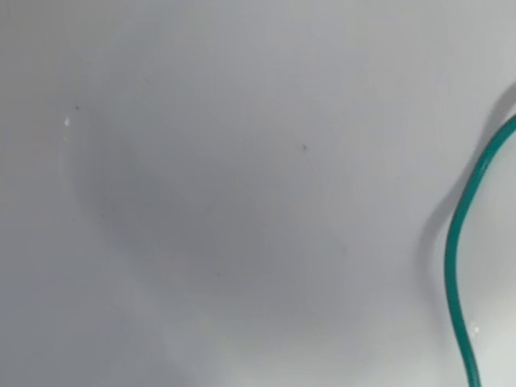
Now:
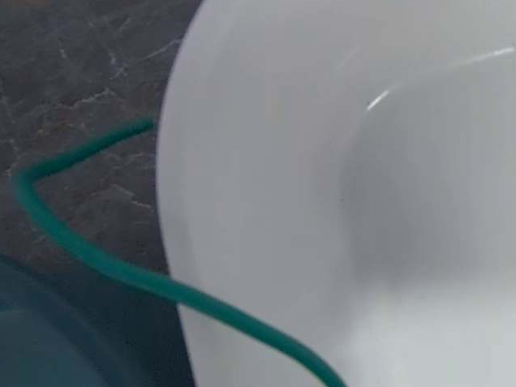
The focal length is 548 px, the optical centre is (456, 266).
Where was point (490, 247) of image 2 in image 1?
[264, 192]
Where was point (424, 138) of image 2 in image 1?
[148, 113]
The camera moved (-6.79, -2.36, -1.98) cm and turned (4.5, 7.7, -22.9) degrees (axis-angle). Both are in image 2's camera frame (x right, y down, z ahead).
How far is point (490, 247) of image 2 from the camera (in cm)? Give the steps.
Same point in image 1: (264, 192)
Lens distortion: small
With the camera's turn undone = (264, 192) rotated by (-4.5, -7.7, 22.9) degrees = (220, 145)
Parallax in x = 220 - 490 = -270 px
Pixels from centre = 220 - 456 = -236 px
Depth = (focal length * move right - pixels from centre * move ahead) / parallax = (548 * (-6.79) - (-236) * (-1.98)) / (-270) = (-3720.92 - 467.28) / (-270) = -4188.2 / (-270) = 15.5 cm
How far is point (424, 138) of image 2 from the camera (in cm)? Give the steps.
Same point in image 1: (148, 113)
Lens distortion: small, but non-square pixels can throw off triangulation
Estimated depth: about 15.0 cm
